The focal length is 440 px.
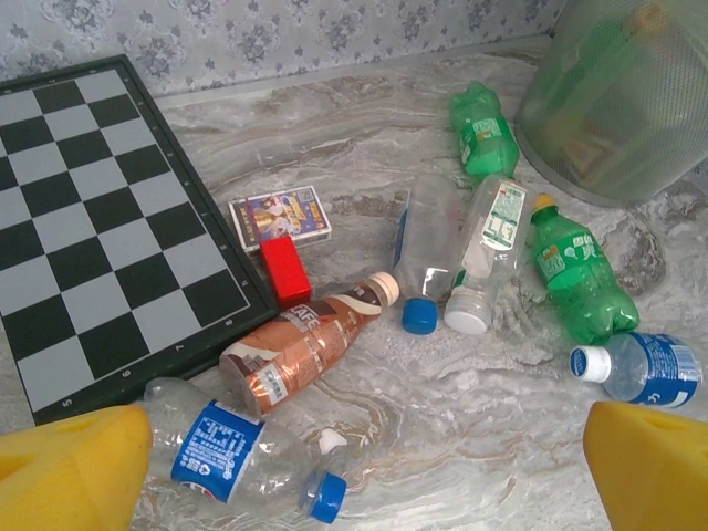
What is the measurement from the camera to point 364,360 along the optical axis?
0.385 metres

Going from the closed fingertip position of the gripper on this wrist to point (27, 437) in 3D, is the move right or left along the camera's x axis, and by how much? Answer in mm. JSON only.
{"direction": "left", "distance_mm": 60}

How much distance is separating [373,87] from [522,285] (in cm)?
32.3

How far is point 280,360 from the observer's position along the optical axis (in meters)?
0.312

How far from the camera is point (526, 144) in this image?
1.794 feet

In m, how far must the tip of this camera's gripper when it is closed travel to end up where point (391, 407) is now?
0.289

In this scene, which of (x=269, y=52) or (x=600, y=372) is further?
(x=269, y=52)

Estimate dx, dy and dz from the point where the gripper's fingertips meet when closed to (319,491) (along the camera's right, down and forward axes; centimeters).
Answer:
(-2.9, 11.8, 20.0)

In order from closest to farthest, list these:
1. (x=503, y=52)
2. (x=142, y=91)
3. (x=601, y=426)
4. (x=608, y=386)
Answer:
(x=601, y=426)
(x=608, y=386)
(x=142, y=91)
(x=503, y=52)

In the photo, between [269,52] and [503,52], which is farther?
[503,52]

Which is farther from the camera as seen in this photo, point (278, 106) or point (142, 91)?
point (278, 106)

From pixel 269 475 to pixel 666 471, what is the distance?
0.260 m

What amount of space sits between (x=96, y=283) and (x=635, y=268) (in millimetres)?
542

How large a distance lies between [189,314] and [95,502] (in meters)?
0.276

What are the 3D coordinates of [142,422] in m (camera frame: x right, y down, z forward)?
(-0.046, 0.033, 0.091)

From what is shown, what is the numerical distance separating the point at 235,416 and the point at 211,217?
178mm

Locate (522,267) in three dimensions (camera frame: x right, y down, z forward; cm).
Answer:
(17.5, 0.1, 46.4)

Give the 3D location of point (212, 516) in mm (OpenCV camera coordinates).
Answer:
(-105, 180, 309)

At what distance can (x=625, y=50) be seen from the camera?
39.4 cm

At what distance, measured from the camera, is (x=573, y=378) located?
0.408 meters

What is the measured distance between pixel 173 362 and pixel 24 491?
0.905 feet

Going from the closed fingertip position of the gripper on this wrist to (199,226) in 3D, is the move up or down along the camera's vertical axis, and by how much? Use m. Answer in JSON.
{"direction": "up", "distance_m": 0.070}

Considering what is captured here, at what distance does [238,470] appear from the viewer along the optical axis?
0.911ft

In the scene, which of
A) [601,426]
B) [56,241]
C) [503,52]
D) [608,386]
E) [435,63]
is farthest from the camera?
[503,52]

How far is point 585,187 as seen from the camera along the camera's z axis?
51.3cm

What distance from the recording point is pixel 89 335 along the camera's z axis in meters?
0.319

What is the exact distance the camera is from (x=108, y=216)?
1.218 feet
